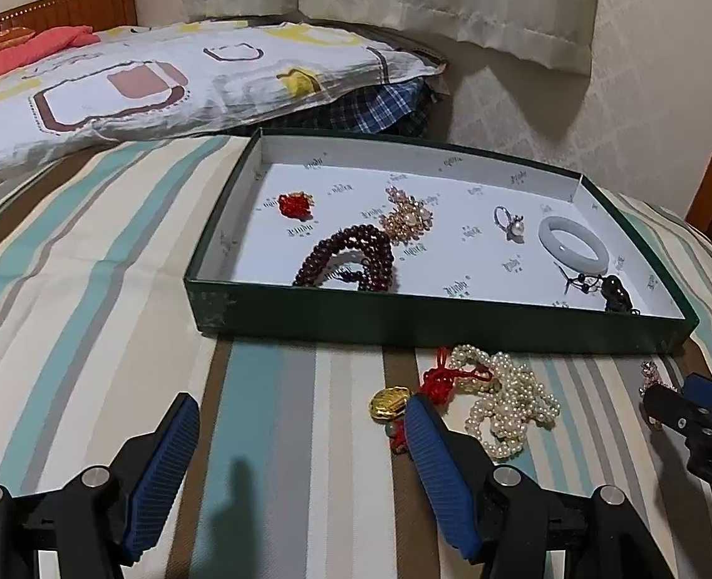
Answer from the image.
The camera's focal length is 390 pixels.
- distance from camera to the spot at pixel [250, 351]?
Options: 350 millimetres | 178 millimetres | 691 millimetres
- 178 millimetres
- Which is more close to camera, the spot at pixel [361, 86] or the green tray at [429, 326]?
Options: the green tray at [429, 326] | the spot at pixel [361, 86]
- the green tray at [429, 326]
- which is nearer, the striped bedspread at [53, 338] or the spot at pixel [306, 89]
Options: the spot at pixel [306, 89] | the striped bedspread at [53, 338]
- the striped bedspread at [53, 338]
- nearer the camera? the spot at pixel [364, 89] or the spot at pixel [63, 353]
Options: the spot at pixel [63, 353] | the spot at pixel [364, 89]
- the spot at pixel [63, 353]
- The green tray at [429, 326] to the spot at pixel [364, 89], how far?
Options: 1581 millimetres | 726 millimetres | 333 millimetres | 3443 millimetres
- 726 millimetres
